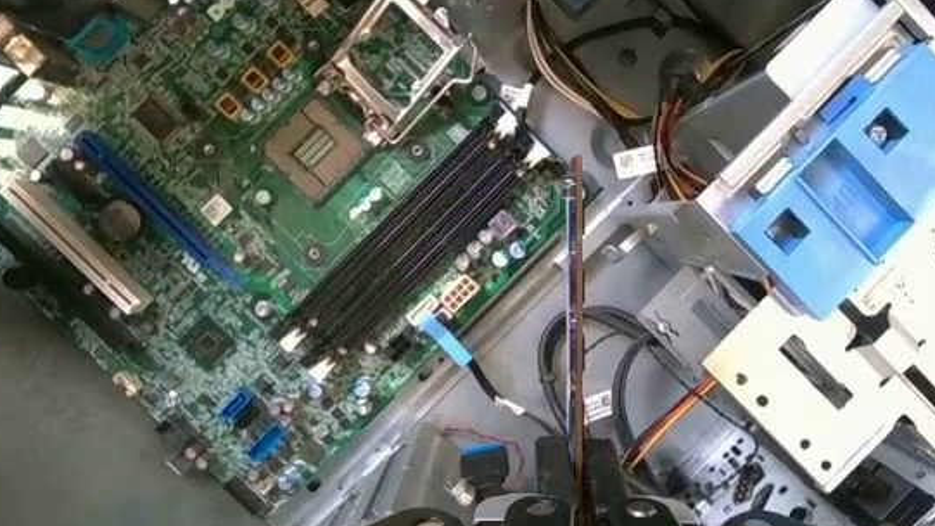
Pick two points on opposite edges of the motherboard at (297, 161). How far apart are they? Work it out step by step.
Actual size ~ 24.8 cm
Endpoints: (89, 352), (446, 26)
Size in pixels = sqrt((446 - 89)**2 + (352 - 26)**2) = 483 px
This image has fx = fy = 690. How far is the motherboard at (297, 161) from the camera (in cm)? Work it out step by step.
Depth = focal length * actual size / size in pixels = 690 * 24.8 / 483 = 35.4 cm
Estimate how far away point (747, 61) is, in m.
0.316
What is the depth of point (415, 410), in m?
0.371
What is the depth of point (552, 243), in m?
0.367
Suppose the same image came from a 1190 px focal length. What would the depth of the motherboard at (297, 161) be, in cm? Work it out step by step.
Depth = focal length * actual size / size in pixels = 1190 * 24.8 / 483 = 61.1 cm
